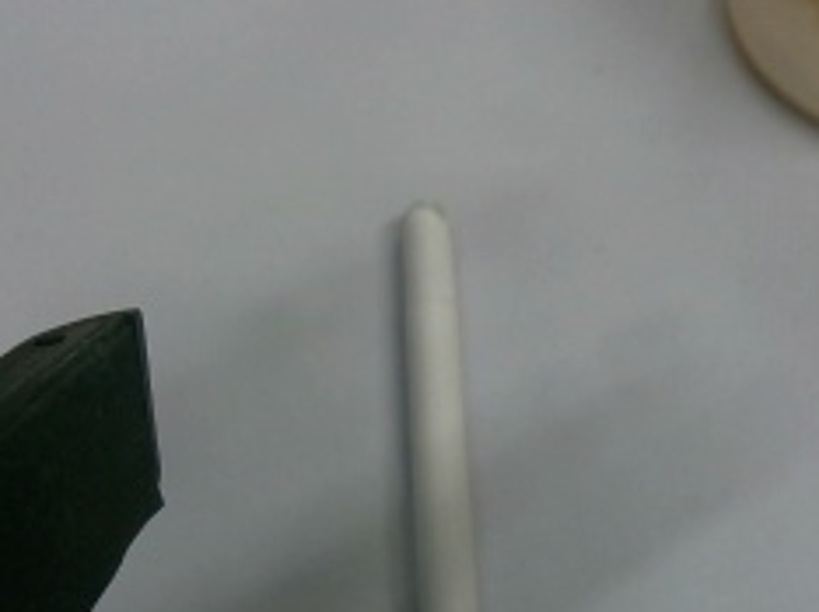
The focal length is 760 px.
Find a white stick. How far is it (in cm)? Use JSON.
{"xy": [439, 470], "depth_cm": 17.1}
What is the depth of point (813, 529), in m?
0.183
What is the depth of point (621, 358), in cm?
19.5
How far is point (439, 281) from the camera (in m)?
0.188
